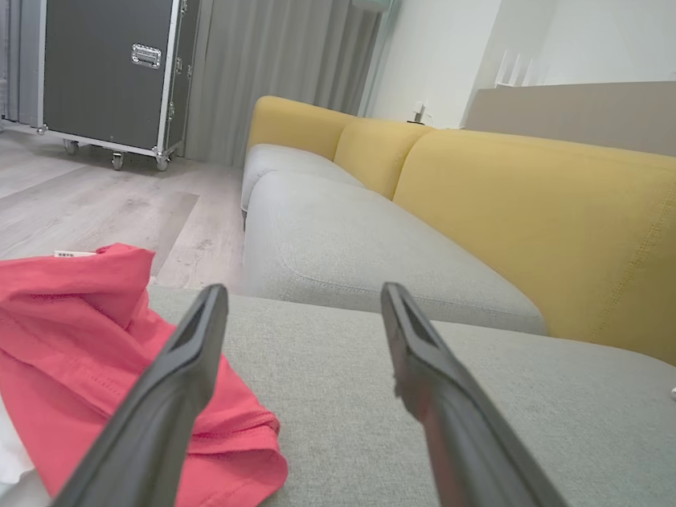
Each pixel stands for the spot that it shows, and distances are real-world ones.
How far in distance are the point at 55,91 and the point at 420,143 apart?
2046 millimetres

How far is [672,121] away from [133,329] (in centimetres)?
128.8

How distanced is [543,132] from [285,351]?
56.33 inches

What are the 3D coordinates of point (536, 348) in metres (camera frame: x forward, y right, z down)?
(0.518, 0.252, 0.122)

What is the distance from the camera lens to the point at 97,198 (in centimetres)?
174.4

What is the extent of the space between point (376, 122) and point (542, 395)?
2.028 meters

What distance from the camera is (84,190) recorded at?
180.5 centimetres

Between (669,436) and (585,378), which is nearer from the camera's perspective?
(669,436)

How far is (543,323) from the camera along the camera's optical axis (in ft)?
2.694

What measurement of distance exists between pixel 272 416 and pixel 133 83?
2.509 meters

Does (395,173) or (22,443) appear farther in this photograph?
(395,173)

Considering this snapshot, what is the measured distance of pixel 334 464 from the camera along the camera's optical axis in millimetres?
237

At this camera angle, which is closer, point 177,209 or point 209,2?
point 177,209

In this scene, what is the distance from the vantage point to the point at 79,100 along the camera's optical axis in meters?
2.139

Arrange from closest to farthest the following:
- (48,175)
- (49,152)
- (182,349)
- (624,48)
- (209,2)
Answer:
(182,349), (624,48), (48,175), (49,152), (209,2)

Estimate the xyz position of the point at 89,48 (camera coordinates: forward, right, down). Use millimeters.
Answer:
(2065, -1379, -1147)

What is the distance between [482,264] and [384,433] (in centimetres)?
79.4

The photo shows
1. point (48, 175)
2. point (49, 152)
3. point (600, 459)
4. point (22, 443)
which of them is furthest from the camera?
point (49, 152)

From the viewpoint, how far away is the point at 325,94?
11.523 feet

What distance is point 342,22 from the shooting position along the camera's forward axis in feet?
11.008

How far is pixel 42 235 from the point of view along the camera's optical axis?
123.8 centimetres

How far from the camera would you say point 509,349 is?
489 mm

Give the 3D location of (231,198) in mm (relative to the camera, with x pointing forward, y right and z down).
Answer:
(2338, -641, -330)
